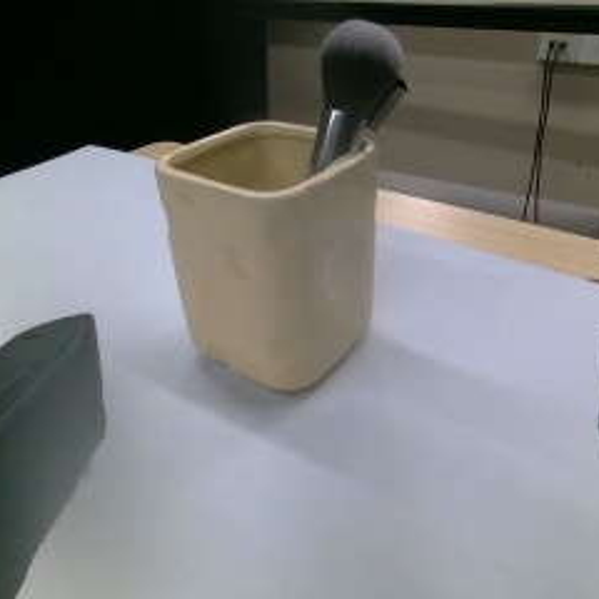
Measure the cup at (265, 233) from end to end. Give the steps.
True size: about 13.5 cm
Opposite edges: (265, 123), (265, 385)
Apparent size = 385 - 123 = 262 px
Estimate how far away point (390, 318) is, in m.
0.318
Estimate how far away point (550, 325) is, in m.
0.304
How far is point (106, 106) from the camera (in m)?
1.082
